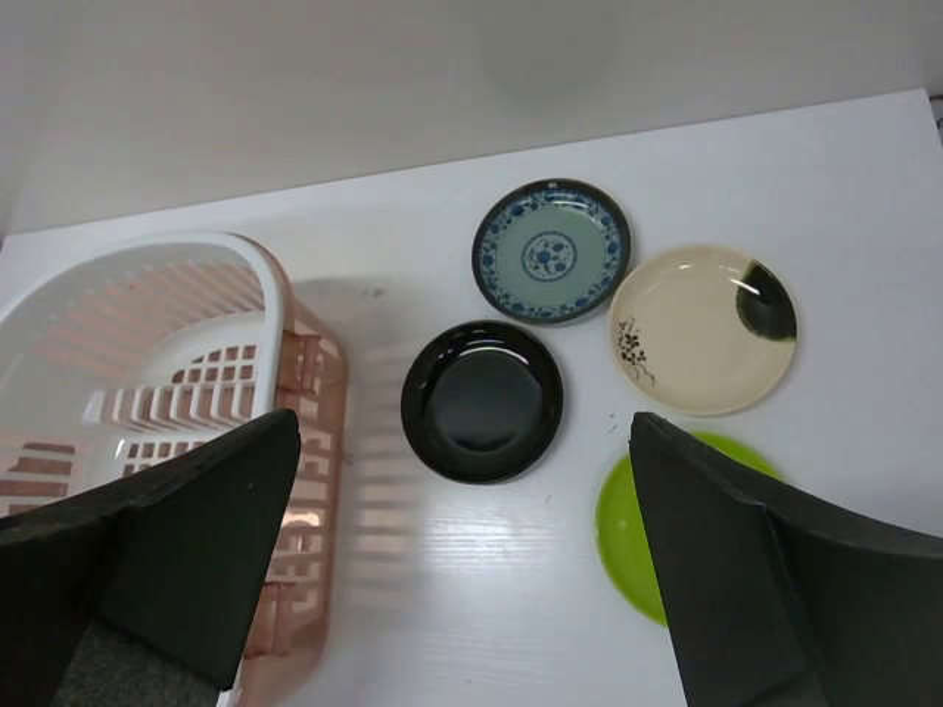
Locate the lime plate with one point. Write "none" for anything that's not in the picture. (625, 523)
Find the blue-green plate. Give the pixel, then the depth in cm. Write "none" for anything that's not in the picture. (550, 251), 56 centimetres
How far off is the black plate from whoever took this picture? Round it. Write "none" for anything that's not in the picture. 53 centimetres
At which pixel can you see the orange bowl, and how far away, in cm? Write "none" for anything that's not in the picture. none
